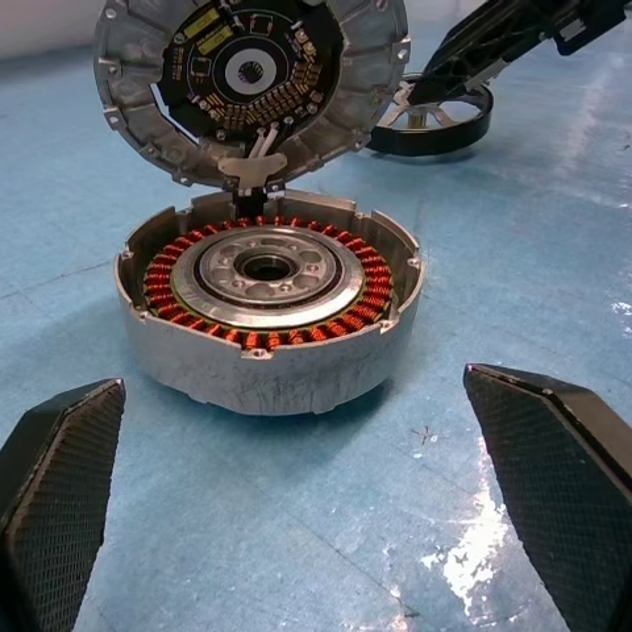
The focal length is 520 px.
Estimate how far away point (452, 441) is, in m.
0.15
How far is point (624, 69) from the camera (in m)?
0.43
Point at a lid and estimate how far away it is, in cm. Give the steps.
Location: (240, 95)
Endpoints: (100, 94), (393, 94)
Size in pixels = 393 - 100 = 293 px
True size ≈ 9.2 cm
Distance = focal length · true size / size in pixels = 520 · 9.2 / 293 = 16.3 cm
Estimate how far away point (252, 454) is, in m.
0.14
